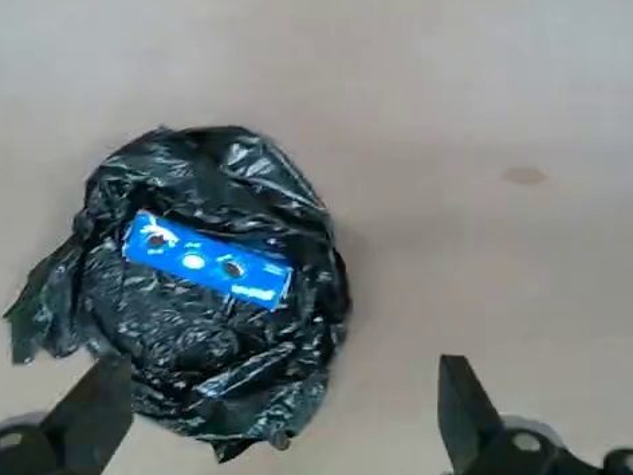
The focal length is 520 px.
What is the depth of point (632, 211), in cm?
66.4
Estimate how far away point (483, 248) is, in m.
0.655
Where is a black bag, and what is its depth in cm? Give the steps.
Position in the image: (221, 341)
Edges: (137, 413), (269, 140)
Size in pixels = sqrt((269 - 137)^2 + (413 - 140)^2) = 303 px
Real size: about 36.2 cm
Depth = focal length * real size / size in pixels = 520 * 36.2 / 303 = 62.1 cm
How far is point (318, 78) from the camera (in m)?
0.594
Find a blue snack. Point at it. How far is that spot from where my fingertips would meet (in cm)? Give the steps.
Where the fingertips would meet: pixel (288, 362), depth: about 15.6 cm
Blue snack: pixel (207, 260), depth: about 56.0 cm
Forward = object depth - fingertip depth = 56.0 - 15.6 = 40.4 cm
Right of the fingertips: about -10.9 cm
Down from the fingertips: about 2.1 cm
Total distance = sqrt(forward^2 + right^2 + down^2) = sqrt(40.4^2 + (-10.9)^2 + 2.1^2) = 41.9 cm
